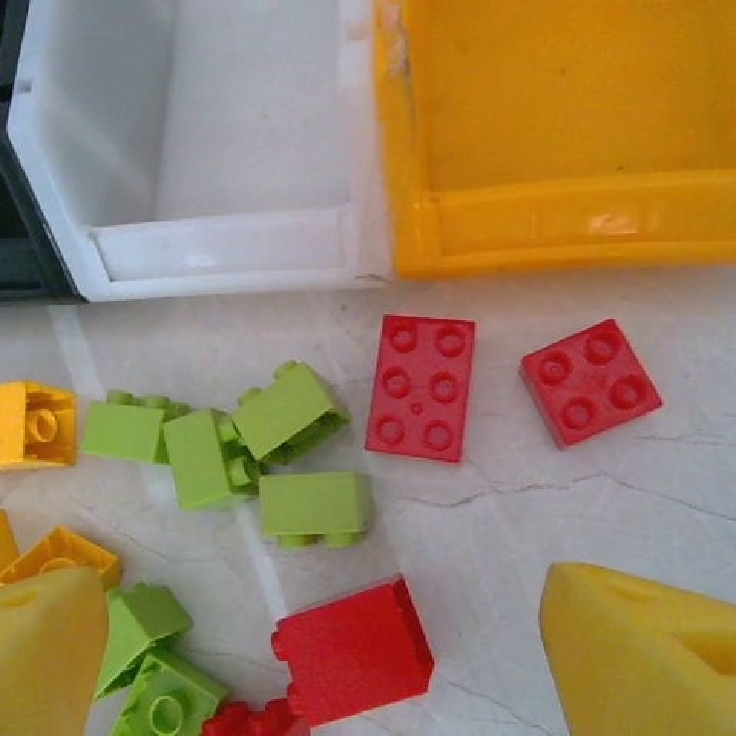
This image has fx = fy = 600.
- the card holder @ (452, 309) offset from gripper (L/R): can't see any card holder
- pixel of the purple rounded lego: no purple rounded lego visible
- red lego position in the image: (354, 653)
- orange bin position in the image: (597, 215)
